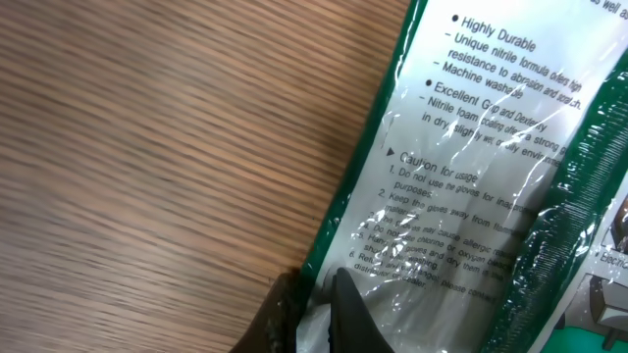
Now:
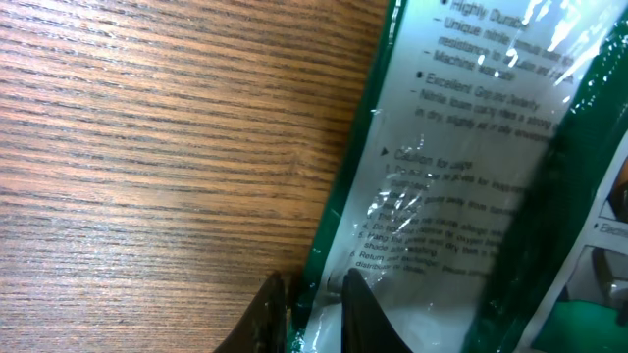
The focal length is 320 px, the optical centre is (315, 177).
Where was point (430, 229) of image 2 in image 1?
moved
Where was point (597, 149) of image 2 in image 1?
moved
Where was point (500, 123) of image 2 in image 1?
moved
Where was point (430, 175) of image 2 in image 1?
moved
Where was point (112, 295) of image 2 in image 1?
out of view
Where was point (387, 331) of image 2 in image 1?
on the gripper
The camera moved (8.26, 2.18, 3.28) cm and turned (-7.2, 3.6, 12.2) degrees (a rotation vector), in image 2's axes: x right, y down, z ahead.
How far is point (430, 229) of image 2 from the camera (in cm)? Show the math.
Same point in image 1: it moved, so can't triangulate
Estimated depth ≈ 9.4 cm
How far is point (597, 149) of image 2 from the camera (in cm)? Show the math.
Same point in image 1: it moved, so can't triangulate
Estimated depth ≈ 9.1 cm
